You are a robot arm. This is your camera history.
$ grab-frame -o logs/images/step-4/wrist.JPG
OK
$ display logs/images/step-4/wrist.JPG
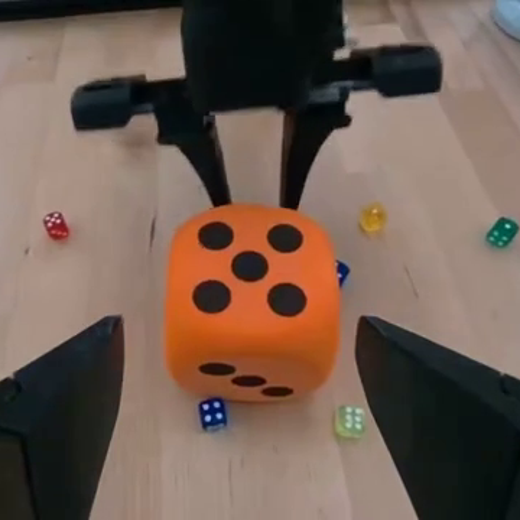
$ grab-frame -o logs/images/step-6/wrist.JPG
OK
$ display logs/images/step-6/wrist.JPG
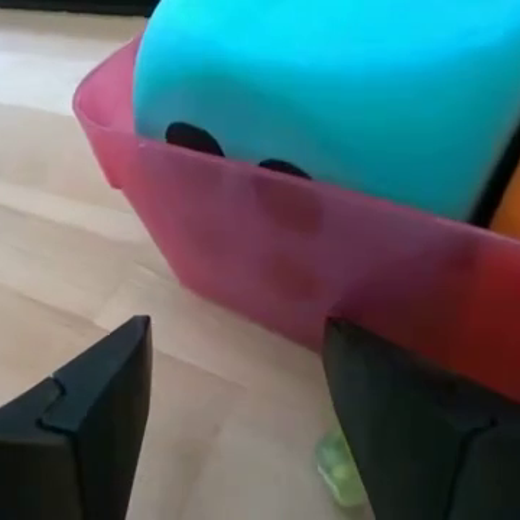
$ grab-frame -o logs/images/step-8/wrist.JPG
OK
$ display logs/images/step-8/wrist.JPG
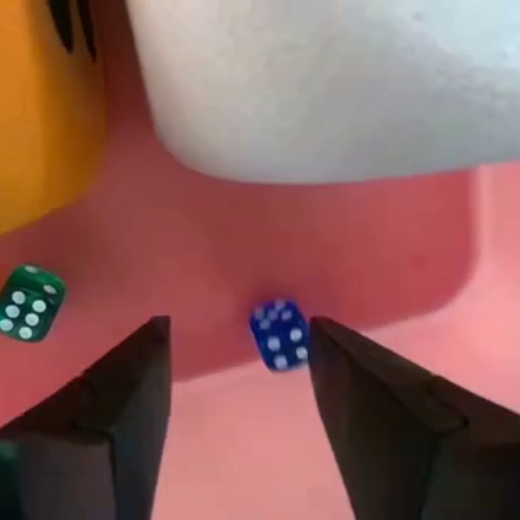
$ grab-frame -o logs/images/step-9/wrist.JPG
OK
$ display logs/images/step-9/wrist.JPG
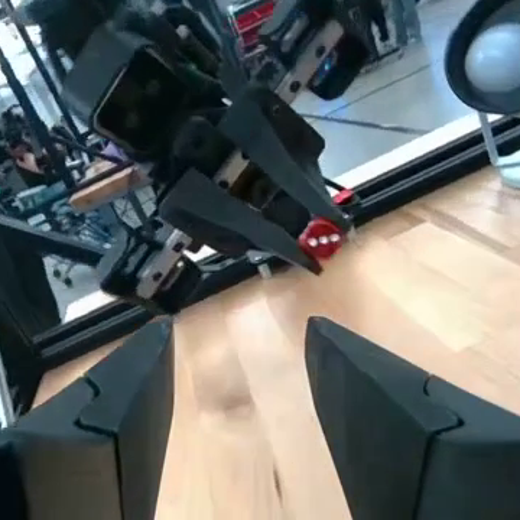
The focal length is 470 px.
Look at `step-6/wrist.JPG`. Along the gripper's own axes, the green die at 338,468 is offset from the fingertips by 2 centimeters to the right, 3 centimeters down and 1 centimeter back.
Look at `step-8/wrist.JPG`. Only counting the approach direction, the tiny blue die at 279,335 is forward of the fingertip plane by 1 centimeter.
